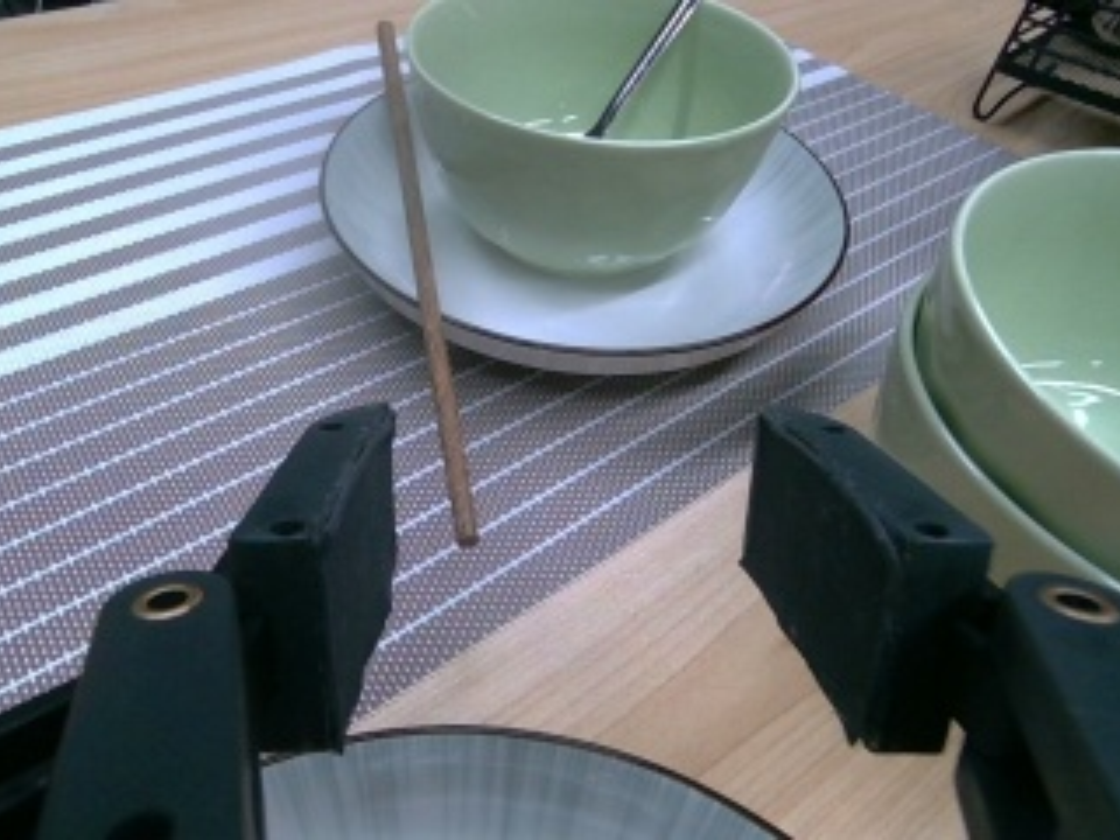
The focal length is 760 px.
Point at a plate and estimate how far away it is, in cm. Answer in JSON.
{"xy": [663, 320], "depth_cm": 25.4}
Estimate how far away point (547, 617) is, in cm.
18.8
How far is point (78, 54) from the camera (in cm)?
36.8
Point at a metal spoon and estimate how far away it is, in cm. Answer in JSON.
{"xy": [617, 103], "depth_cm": 27.1}
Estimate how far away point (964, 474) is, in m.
0.145
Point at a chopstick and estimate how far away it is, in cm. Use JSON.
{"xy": [453, 435], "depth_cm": 18.0}
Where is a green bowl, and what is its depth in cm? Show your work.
Pixel: (589, 204)
Edge pixels: (425, 138), (771, 138)
Size in pixels = 771 - 425 = 346 px
Real size: about 10.0 cm
Depth = focal length * real size / size in pixels = 760 * 10.0 / 346 = 22.0 cm
